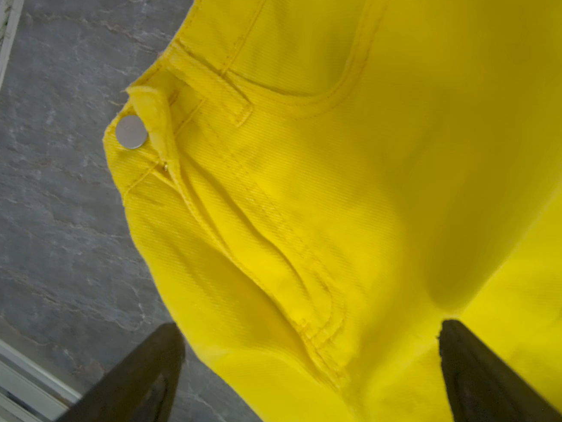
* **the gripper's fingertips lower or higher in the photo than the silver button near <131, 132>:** lower
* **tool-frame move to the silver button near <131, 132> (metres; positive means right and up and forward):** [-0.088, 0.040, 0.081]
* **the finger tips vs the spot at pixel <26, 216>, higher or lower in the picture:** lower
